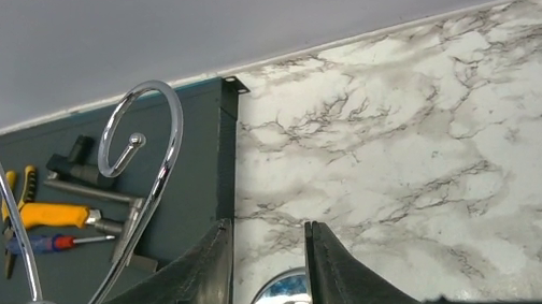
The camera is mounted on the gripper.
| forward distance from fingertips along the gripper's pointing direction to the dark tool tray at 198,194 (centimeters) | 23 |
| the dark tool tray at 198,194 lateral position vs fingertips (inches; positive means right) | -4 |
